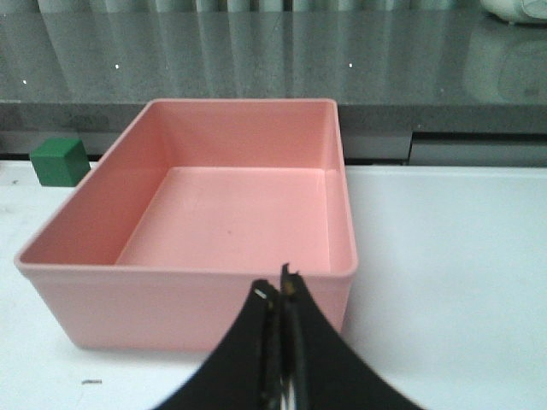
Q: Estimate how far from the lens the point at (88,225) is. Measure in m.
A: 0.381
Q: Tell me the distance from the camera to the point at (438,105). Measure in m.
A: 0.526
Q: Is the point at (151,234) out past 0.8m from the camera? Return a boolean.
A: false
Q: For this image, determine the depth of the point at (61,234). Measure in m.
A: 0.342
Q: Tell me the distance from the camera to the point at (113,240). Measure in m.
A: 0.425
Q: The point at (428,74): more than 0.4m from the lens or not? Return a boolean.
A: true
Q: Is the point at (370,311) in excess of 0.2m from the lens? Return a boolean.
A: true
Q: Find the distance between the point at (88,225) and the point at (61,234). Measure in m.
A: 0.039
